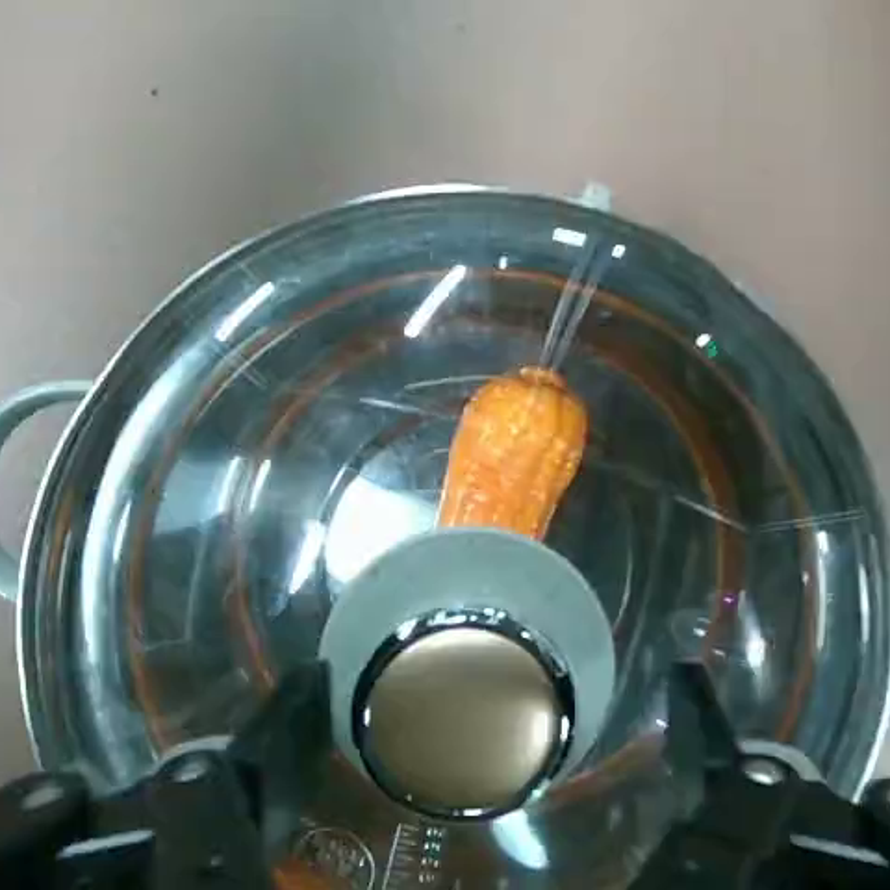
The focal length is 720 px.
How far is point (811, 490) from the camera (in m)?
0.214
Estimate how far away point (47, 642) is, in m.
0.190
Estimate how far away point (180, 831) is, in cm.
8.5
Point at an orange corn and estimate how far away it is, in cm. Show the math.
Pixel: (510, 455)
Endpoints: (453, 438), (581, 463)
Size in pixels = √((581 − 453)² + (463 − 438)²) = 130 px
Real size ≈ 4.4 cm
Depth = focal length × real size / size in pixels = 720 × 4.4 / 130 = 24.4 cm
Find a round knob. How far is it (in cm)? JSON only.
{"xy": [460, 714], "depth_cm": 13.9}
